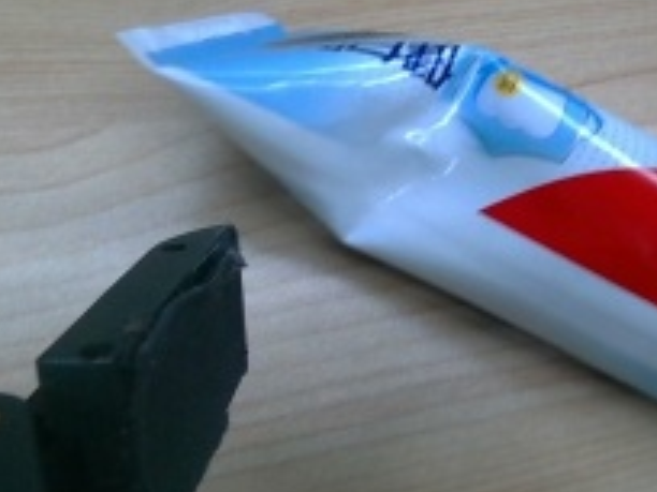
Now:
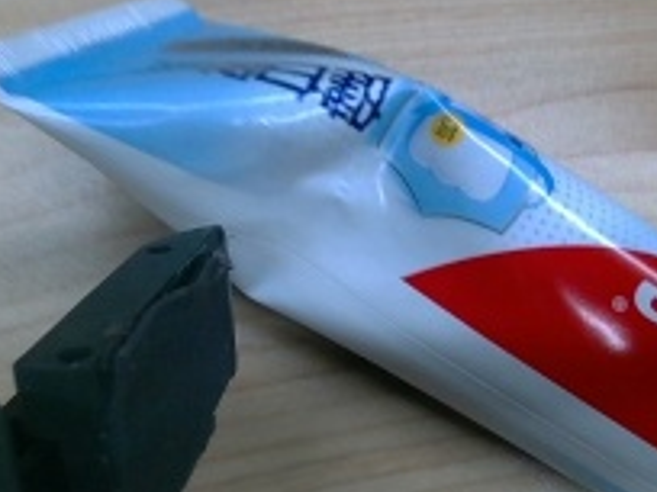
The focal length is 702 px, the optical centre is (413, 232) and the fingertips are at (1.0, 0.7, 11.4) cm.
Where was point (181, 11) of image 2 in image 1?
[271, 24]
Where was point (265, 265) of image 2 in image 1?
[358, 211]
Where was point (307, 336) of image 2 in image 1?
[399, 279]
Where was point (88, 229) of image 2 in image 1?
[204, 201]
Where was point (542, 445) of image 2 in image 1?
[606, 349]
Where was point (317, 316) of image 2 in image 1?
[407, 255]
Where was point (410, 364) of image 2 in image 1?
[492, 290]
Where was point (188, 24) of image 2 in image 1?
[278, 32]
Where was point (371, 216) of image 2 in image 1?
[447, 161]
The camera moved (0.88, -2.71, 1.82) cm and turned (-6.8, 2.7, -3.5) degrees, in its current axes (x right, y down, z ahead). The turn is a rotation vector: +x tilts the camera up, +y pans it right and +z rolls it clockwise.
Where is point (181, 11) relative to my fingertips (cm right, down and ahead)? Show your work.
Match in image 1: (271, 24)
Lens distortion: small
With the camera's turn undone = (271, 24) rotated by (6.8, -2.7, 3.5) degrees = (245, -83)
Parallax in y = -83 − 11 = -94 px
Pixels from centre = -83 − 232 = -315 px
Depth = (focal length × move down − pixels from centre × move ahead) / parallax = (702 × (-2.71) − (-315) × 1.82) / (-94) = (-1902.42 − (-573.3)) / (-94) = -1329.12 / (-94) = 14.1 cm
Right of the camera = (x − centre x) × depth / focal length = (181 − 413) × 14.1 / 702 = -4.7 cm
Down from the camera = (y − centre y) × depth / focal length = (11 − 232) × 14.1 / 702 = -4.4 cm
From the fingertips = (right, down, depth) − fingertips = (-4.7, -4.4, 14.1) − (1.0, 0.7, 11.4) = (-5.7, -5.1, 2.7) cm
Between the fingers? no
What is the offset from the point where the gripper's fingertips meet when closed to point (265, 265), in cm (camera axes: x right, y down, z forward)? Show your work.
Match in image 1: (358, 211)
Lens distortion: small
With the camera's turn undone = (358, 211) rotated by (6.8, -2.7, 3.5) degrees = (328, 122)
Parallax in y = 122 − 265 = -143 px
Pixels from centre = 122 − 232 = -110 px
Depth = (focal length × move down − pixels from centre × move ahead) / parallax = (702 × (-2.71) − (-110) × 1.82) / (-143) = (-1902.42 − (-200.2)) / (-143) = -1702.22 / (-143) = 11.9 cm
Right of the camera = (x − centre x) × depth / focal length = (265 − 413) × 11.9 / 702 = -2.5 cm
Down from the camera = (y − centre y) × depth / focal length = (265 − 232) × 11.9 / 702 = 0.6 cm
From the fingertips = (right, down, depth) − fingertips = (-2.5, 0.6, 11.9) − (1.0, 0.7, 11.4) = (-3.5, -0.1, 0.5) cm
Between the fingers? maybe
